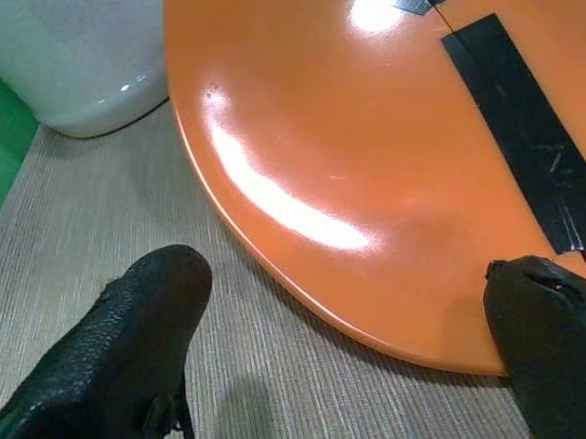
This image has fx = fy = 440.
1. What's the camera depth reading for the surface at x=510, y=66?
14.1cm.
2. Need to know the nearer one: the surface at x=278, y=121 or the surface at x=378, y=354.
The surface at x=378, y=354.
3. From where this photo was taken, how far away is the surface at x=523, y=140?
12.6cm.
4. Depth estimate for the surface at x=8, y=112, please.
26.4cm.
